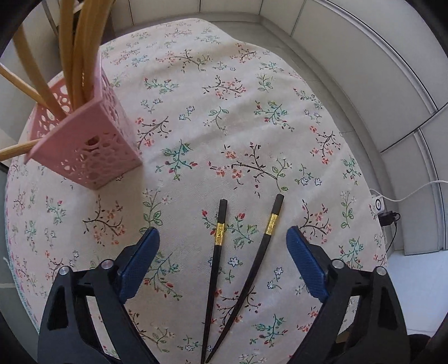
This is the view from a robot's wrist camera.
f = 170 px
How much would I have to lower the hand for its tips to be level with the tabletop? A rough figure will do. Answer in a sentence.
The fingertips are 22 mm off the tabletop.

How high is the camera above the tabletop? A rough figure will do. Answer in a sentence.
The lens's height over the tabletop is 156 mm.

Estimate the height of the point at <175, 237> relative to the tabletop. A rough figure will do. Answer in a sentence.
The point at <175, 237> is 0 mm above the tabletop.

